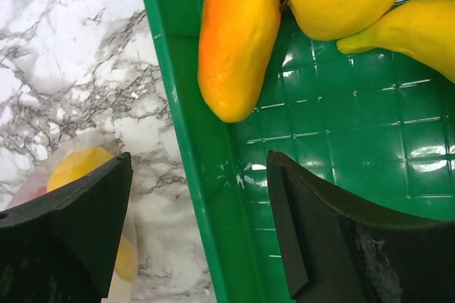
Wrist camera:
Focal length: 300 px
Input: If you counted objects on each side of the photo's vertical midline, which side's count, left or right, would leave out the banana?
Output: left
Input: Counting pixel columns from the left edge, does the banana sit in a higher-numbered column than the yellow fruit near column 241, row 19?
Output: yes
